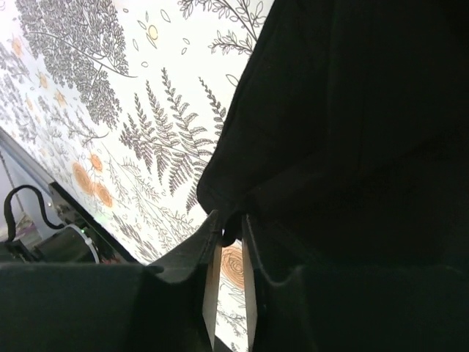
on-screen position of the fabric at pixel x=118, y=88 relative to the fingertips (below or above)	Above.
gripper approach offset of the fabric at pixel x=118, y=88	3.8 in.
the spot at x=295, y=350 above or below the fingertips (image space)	Below.
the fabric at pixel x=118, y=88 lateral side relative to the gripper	Left.
